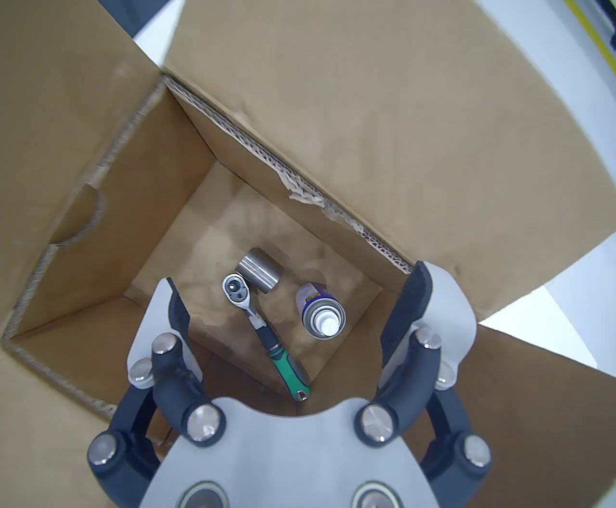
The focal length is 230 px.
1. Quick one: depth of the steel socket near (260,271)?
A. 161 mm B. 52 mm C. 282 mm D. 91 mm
C
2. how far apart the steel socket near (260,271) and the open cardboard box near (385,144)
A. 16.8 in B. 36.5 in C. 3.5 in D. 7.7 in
D
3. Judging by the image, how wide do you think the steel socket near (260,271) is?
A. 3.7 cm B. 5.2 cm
B
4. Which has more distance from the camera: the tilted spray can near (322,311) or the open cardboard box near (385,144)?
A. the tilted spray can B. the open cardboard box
A
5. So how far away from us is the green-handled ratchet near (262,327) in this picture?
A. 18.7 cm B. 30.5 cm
B
